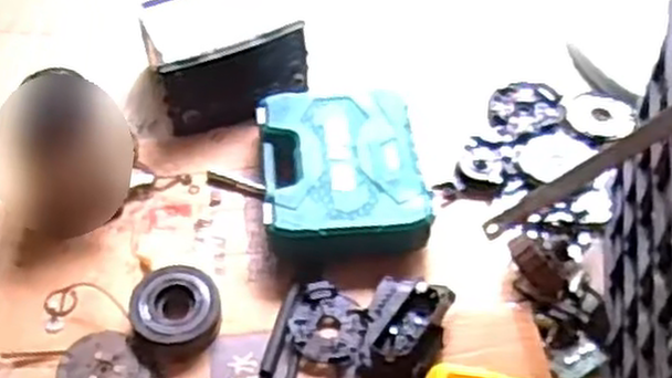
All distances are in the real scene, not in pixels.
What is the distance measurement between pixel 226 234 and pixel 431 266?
26.1cm

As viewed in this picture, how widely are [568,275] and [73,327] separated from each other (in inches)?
23.03

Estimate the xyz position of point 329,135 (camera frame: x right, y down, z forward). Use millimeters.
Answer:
(-9, -69, 1125)

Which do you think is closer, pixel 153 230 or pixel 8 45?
pixel 153 230

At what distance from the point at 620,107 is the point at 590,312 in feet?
1.143

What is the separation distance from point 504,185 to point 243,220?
13.27 inches

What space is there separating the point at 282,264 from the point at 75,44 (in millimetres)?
553

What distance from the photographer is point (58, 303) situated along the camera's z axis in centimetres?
103.1

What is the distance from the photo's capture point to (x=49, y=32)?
4.567 ft

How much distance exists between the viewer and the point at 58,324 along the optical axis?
1.011m

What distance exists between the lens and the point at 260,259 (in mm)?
1079

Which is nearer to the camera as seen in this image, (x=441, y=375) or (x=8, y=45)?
(x=441, y=375)

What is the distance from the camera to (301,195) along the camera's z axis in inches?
41.57

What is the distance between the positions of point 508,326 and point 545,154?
0.283m

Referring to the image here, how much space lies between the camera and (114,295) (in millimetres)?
1027

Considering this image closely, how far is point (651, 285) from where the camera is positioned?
855 millimetres

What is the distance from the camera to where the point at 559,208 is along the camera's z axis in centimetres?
107.8

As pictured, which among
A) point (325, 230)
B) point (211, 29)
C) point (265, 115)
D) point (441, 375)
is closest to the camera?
point (441, 375)

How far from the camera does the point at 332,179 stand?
3.534 feet

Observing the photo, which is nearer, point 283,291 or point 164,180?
point 283,291

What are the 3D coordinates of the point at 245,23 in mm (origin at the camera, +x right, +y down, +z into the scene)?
(-137, -249, 1309)

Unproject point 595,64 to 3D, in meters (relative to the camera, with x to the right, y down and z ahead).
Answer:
(0.383, -0.184, 1.338)

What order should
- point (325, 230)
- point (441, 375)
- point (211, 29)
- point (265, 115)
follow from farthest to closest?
1. point (211, 29)
2. point (265, 115)
3. point (325, 230)
4. point (441, 375)
